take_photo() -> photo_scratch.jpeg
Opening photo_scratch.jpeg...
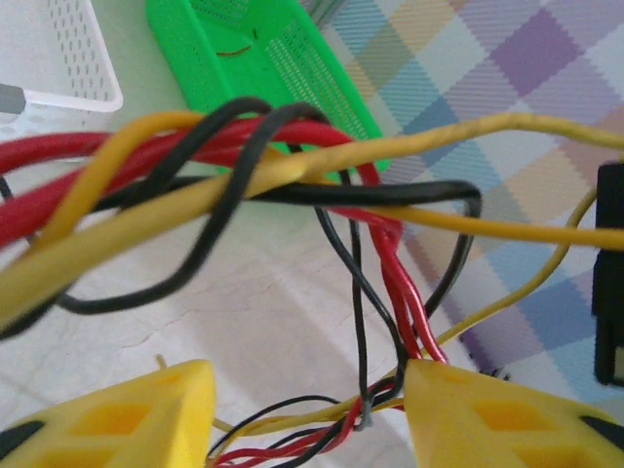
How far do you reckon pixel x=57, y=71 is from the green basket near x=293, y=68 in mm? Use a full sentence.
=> A straight line from pixel x=57, y=71 to the green basket near x=293, y=68 would be 356 mm long.
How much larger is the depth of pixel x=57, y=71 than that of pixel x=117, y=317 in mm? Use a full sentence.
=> Pixel x=57, y=71 is more remote from the camera than pixel x=117, y=317 by 68 mm.
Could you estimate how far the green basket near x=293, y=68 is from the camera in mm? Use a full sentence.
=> The distance from the camera to the green basket near x=293, y=68 is 617 mm.
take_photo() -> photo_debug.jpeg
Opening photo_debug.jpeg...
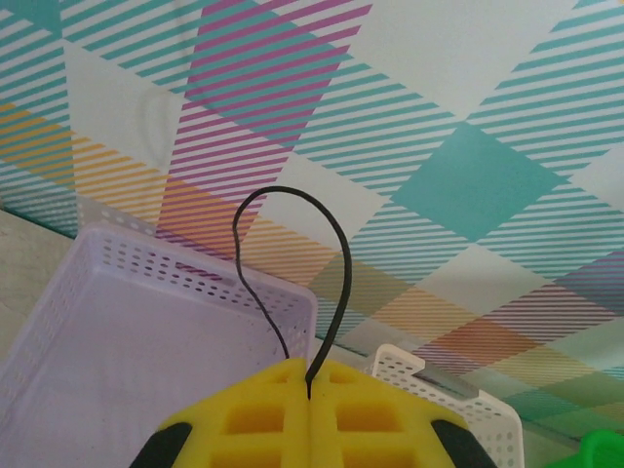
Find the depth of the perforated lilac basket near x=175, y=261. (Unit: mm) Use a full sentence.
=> In camera coordinates, the perforated lilac basket near x=175, y=261 has a depth of 408 mm.
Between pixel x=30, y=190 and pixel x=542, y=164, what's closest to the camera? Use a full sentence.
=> Comparing pixel x=30, y=190 with pixel x=542, y=164, the nearer to the camera is pixel x=542, y=164.
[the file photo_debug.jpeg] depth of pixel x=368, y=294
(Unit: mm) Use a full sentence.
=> Pixel x=368, y=294 has a depth from the camera of 424 mm.
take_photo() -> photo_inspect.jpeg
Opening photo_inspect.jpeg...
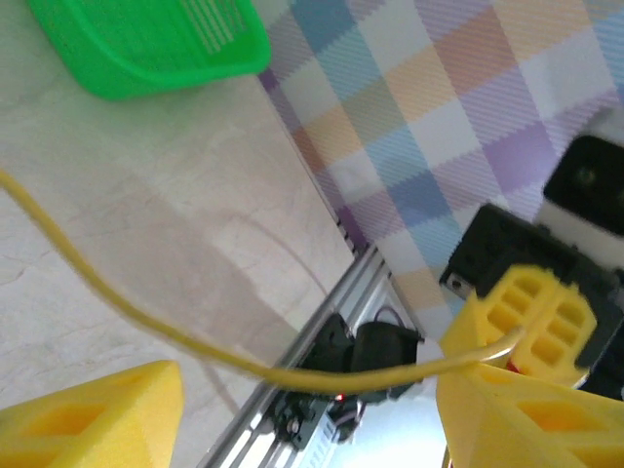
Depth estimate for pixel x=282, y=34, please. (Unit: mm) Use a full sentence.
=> Pixel x=282, y=34 is at a depth of 665 mm.
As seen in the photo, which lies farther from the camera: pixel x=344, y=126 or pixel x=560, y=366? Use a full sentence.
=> Comparing pixel x=344, y=126 with pixel x=560, y=366, the object at greater depth is pixel x=344, y=126.
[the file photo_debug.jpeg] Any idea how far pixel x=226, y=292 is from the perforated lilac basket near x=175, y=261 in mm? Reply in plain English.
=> Straight-line distance, pixel x=226, y=292 to the perforated lilac basket near x=175, y=261: 71 mm.
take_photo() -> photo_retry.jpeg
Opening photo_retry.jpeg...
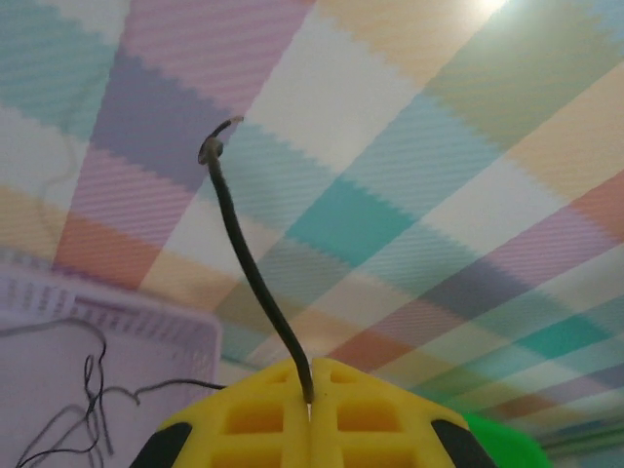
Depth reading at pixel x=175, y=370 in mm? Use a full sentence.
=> The depth of pixel x=175, y=370 is 478 mm.
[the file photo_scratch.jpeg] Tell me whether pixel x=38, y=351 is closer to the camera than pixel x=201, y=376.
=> No.
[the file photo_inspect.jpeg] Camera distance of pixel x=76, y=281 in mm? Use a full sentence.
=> The distance between the lens and pixel x=76, y=281 is 336 mm.
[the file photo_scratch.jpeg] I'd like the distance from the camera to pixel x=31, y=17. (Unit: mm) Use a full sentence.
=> Seen from the camera, pixel x=31, y=17 lies at a depth of 375 mm.
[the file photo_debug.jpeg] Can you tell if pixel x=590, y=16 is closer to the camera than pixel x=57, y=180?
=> Yes.
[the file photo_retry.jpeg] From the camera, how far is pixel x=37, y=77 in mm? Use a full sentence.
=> The range from the camera to pixel x=37, y=77 is 253 mm.
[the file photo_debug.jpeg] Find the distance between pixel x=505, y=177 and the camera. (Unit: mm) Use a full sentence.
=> Pixel x=505, y=177 sits 272 mm from the camera.
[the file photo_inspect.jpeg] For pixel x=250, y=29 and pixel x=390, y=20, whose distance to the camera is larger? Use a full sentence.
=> From the camera's viewpoint, the farther of pixel x=250, y=29 and pixel x=390, y=20 is pixel x=390, y=20.
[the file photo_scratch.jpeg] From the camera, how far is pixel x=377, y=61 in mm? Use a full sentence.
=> Pixel x=377, y=61 lies at roughly 705 mm from the camera.
